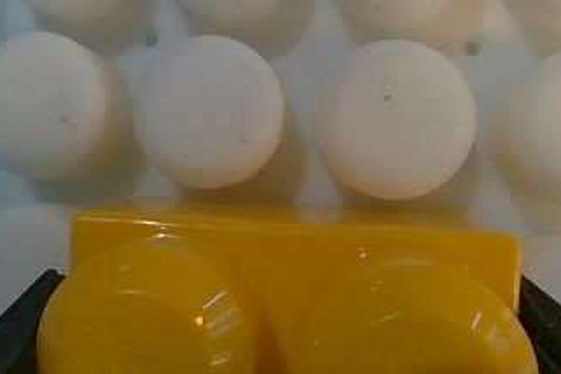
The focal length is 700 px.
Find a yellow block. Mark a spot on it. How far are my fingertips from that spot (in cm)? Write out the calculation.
Where the fingertips would meet: at (276, 297), depth ≈ 10.2 cm
Yellow block: at (359, 336), depth ≈ 7.5 cm
Ahead = object depth - fingertip depth = 7.5 - 10.2 = -2.7 cm
Right of the fingertips ≈ 0.7 cm
Down from the fingertips ≈ -0.1 cm
Straight-line distance = sqrt(ahead^2 + right^2 + down^2) = sqrt((-2.7)^2 + 0.7^2 + (-0.1)^2) = 2.8 cm
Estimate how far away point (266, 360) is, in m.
0.09
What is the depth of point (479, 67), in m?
0.13
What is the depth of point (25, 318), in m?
0.09
